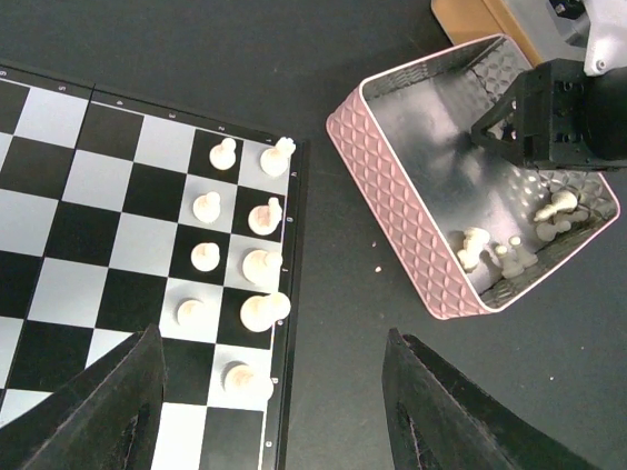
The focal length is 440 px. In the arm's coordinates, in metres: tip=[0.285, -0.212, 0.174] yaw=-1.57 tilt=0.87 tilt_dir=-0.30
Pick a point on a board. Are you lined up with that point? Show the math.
Board: pixel (16, 226)
Where the gripper would land if it went straight down: (180, 366)
Error right in the picture ~ -0.090 m
Error up in the picture ~ 0.066 m
Picture right, in the arm's axes = (cos(yaw), sin(yaw)) = (cos(-1.57), sin(-1.57)) = (0.001, -1.000)
Picture up, in the arm's axes = (-sin(yaw), cos(yaw)) = (1.000, 0.001)
Move = error right * picture right + error up * picture up = -0.090 * (0.001, -1.000) + 0.066 * (1.000, 0.001) = (0.066, 0.090) m
Goal = tip + move = (0.285, -0.212) + (0.066, 0.090) = (0.351, -0.122) m
Length of the move = sqrt(0.066**2 + 0.090**2) = 0.112 m
Lined up (within 0.02 m)? 0.112 >= 0.02, so no
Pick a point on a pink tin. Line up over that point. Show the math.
Pink tin: pixel (405, 203)
Where the gripper would land if it went straight down: (180, 366)
Error right in the picture ~ 0.128 m
Error up in the picture ~ 0.099 m
Picture right, in the arm's axes = (cos(yaw), sin(yaw)) = (cos(-1.57), sin(-1.57)) = (0.001, -1.000)
Picture up, in the arm's axes = (-sin(yaw), cos(yaw)) = (1.000, 0.001)
Move = error right * picture right + error up * picture up = 0.128 * (0.001, -1.000) + 0.099 * (1.000, 0.001) = (0.099, -0.128) m
Goal = tip + move = (0.285, -0.212) + (0.099, -0.128) = (0.384, -0.340) m
Length of the move = sqrt(0.099**2 + (-0.128)**2) = 0.162 m
Lined up to begin with (within 0.02 m)? 0.162 >= 0.02, so no
